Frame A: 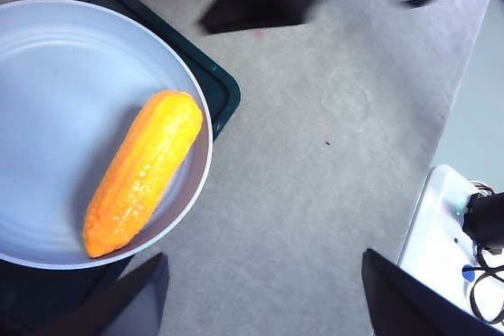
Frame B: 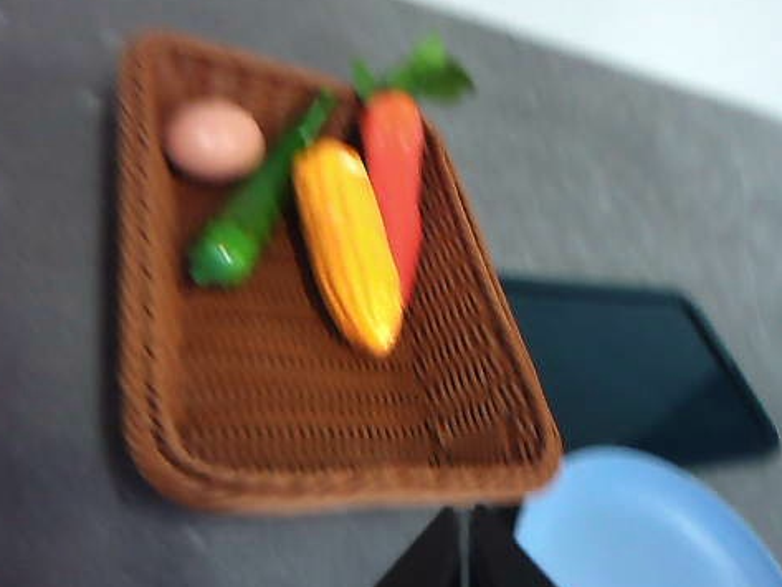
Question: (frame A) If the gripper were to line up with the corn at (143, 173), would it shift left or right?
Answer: Confirmed: left.

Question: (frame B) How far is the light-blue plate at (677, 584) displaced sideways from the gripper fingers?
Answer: 121 millimetres right, roughly.

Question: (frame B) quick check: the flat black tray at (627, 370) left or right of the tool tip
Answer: Right, judging by the image.

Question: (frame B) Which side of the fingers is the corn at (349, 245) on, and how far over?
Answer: 63 millimetres left, approximately.

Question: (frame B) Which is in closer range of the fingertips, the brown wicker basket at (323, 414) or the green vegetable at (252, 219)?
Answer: The brown wicker basket — that one's closer.

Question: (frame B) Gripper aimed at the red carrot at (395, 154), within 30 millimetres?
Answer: Nope.

